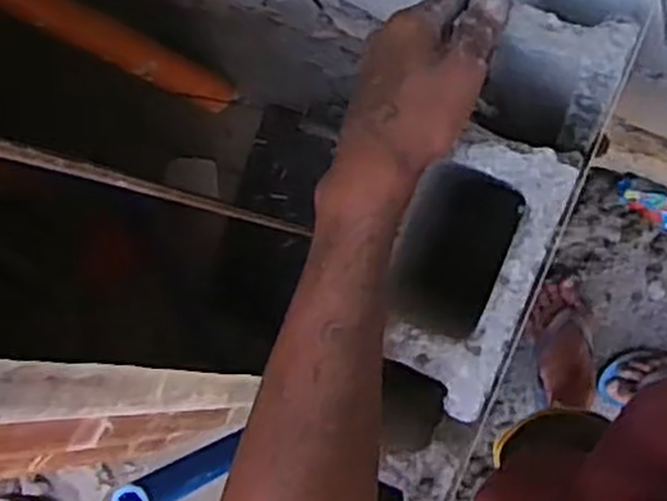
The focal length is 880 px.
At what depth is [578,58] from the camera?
452 millimetres

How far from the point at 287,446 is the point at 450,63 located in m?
0.198

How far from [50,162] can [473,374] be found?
0.269m

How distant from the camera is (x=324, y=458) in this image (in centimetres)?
39.0

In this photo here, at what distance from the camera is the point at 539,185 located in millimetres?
446

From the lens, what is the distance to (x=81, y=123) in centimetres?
142.7

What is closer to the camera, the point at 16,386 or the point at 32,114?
the point at 16,386

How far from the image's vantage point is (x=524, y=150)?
45.1 centimetres

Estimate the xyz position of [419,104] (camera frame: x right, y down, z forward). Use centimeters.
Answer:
(4.1, -7.0, 42.0)

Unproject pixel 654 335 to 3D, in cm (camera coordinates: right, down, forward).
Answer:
(48.1, 12.7, 126.8)

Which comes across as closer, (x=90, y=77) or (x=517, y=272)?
(x=517, y=272)

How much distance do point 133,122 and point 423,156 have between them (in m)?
1.134

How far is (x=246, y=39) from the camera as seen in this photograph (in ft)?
4.378

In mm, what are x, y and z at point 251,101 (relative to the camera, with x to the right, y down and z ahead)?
(-125, -230, 1380)

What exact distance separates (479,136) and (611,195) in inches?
34.28

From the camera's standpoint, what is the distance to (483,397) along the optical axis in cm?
45.7

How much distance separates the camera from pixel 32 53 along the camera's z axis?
1343mm

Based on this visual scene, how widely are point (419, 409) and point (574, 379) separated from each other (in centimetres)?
78.4

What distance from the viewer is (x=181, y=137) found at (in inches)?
59.83

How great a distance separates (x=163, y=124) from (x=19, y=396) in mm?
914

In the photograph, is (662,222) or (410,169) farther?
(662,222)

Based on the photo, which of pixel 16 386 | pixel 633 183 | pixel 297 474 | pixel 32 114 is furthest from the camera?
pixel 32 114

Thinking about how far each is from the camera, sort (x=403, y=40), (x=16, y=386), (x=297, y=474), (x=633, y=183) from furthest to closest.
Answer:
(x=633, y=183) > (x=16, y=386) > (x=403, y=40) > (x=297, y=474)
